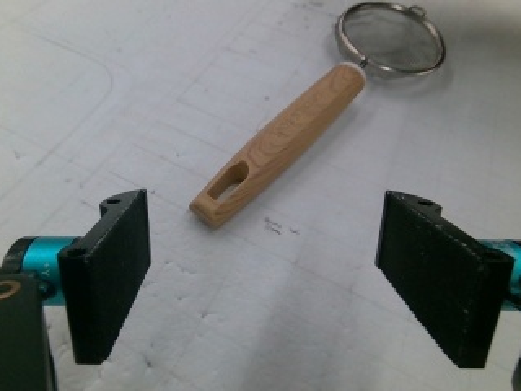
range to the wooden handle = 169 millimetres
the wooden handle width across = 20 millimetres
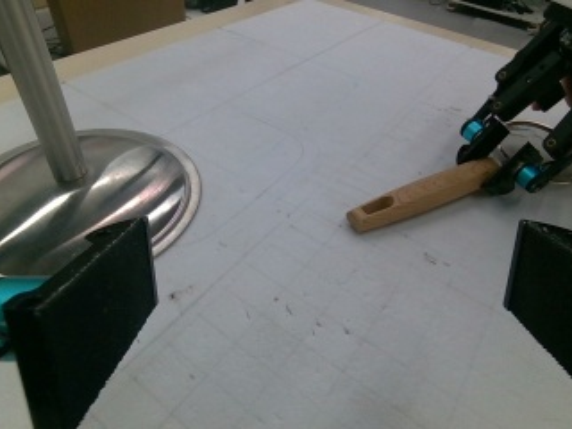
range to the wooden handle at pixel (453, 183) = 255 millimetres
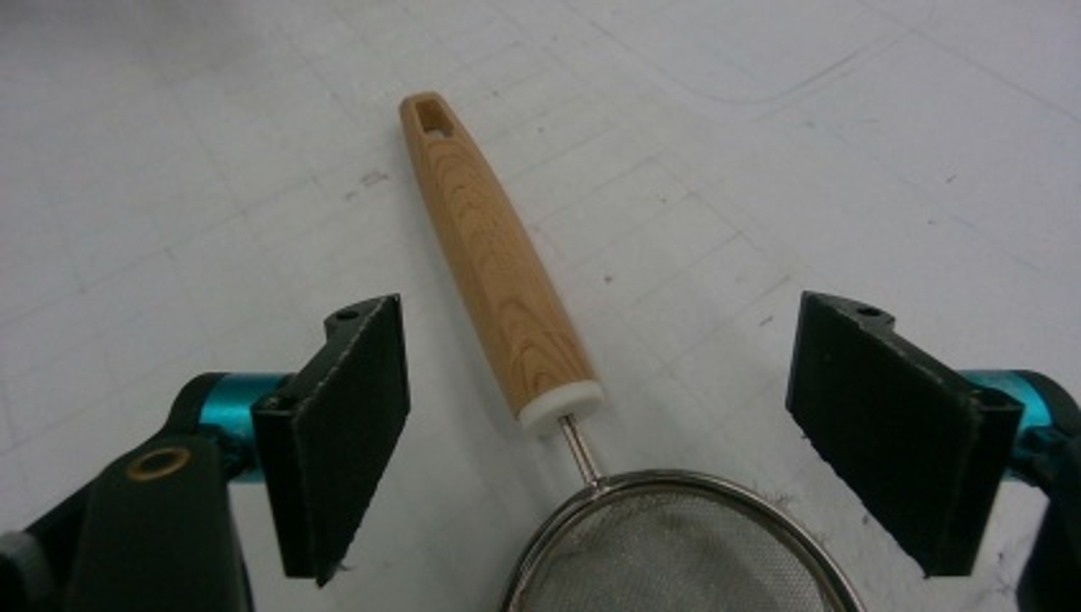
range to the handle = 123 millimetres
